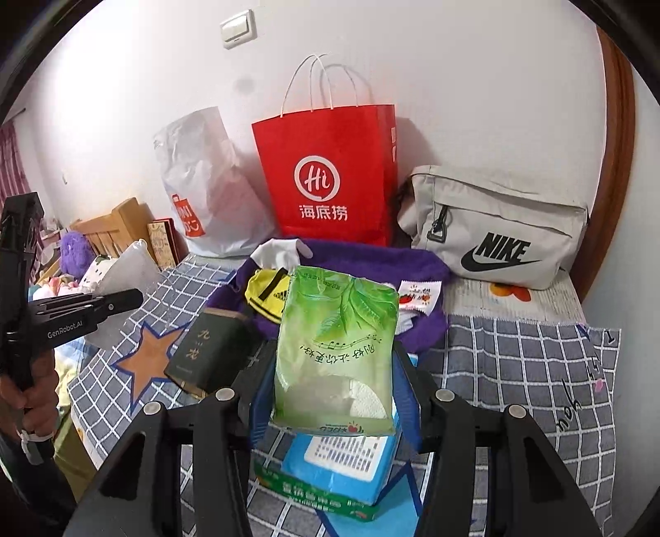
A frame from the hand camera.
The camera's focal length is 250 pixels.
- Suppose a robot must pull the white plastic bag near (223, 219), not push it, so it ends up further off-centre in the image. Which side of the white plastic bag near (223, 219) should the gripper hold, left or right?
- left
- Turning the picture 90 degrees anticlockwise into portrait, which half would hold the beige Nike bag near (491, 230), the top or bottom?
- top
- In a smallest-to-largest lineup, would putting the light green tissue pack near (333, 370) before the white plastic bag near (223, 219) be a mistake?
- no
